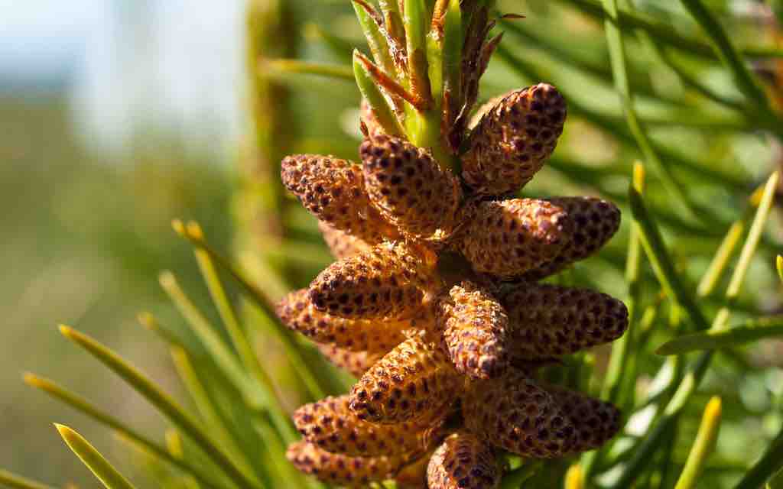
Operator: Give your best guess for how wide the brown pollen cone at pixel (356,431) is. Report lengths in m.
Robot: 0.005 m
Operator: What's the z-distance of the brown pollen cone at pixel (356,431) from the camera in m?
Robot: 0.107 m
